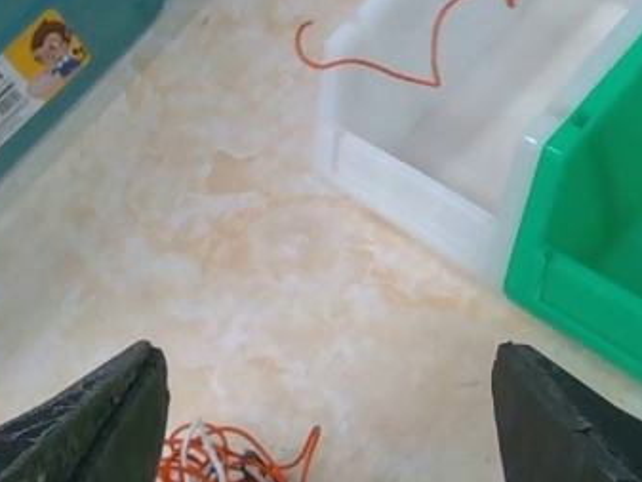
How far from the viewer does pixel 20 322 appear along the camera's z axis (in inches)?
18.45

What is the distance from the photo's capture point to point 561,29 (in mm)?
419

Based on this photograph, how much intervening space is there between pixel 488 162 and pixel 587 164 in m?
0.098

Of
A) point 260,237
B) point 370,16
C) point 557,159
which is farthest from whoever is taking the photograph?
point 260,237

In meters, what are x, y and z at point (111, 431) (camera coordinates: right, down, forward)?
(-0.029, 0.026, 0.114)

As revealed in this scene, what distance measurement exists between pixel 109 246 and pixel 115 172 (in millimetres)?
54

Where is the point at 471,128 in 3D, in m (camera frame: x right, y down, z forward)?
(0.076, -0.056, 0.409)

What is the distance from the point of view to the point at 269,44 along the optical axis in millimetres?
507

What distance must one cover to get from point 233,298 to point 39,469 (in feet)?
1.077

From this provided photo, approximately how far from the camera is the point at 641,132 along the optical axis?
31.6 cm

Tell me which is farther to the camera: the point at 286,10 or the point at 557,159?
the point at 286,10

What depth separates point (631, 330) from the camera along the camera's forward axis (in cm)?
28.8

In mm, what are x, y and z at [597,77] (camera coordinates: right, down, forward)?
(102, -61, 301)

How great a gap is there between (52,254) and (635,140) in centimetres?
33.0

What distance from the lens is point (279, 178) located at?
17.58 inches

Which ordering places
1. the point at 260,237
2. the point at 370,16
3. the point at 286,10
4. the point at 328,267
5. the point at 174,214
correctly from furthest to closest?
1. the point at 286,10
2. the point at 174,214
3. the point at 260,237
4. the point at 328,267
5. the point at 370,16

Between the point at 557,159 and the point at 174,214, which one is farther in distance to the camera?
the point at 174,214

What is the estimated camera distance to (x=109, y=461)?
112mm

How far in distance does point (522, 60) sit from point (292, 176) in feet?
0.441

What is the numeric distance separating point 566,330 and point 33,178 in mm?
361

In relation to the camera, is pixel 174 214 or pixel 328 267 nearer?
pixel 328 267

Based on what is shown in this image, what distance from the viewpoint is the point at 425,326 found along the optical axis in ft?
1.200

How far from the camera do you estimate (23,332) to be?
0.463 metres
